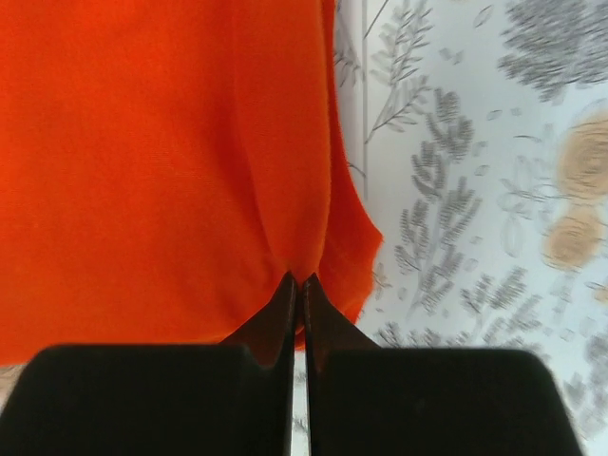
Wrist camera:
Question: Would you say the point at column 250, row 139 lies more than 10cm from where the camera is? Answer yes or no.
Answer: Yes

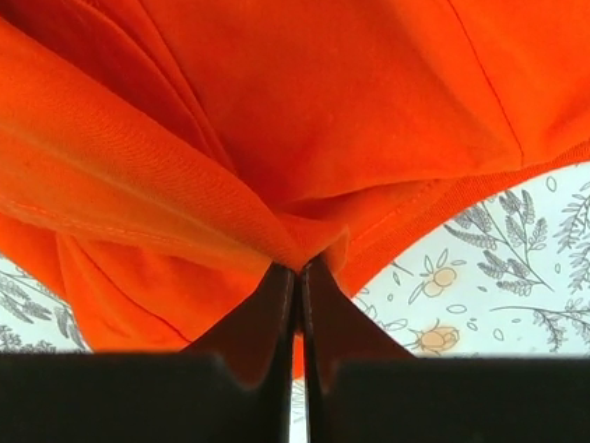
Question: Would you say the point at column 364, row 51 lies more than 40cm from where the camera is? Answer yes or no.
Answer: No

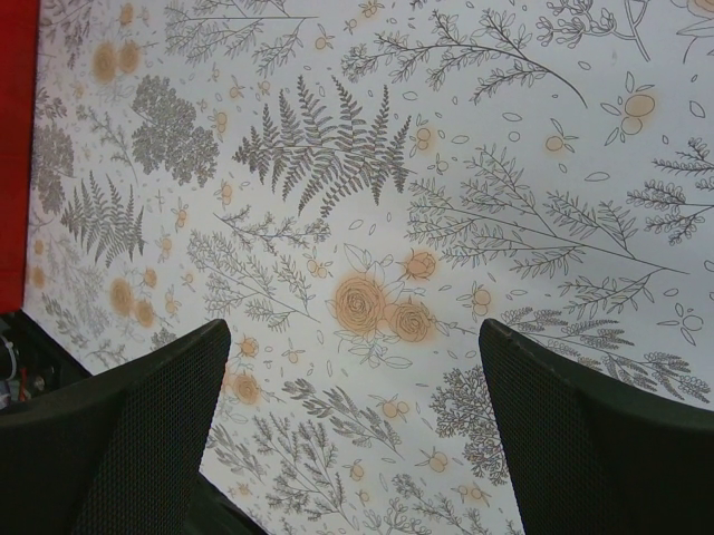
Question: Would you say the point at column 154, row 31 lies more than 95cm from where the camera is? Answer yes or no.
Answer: No

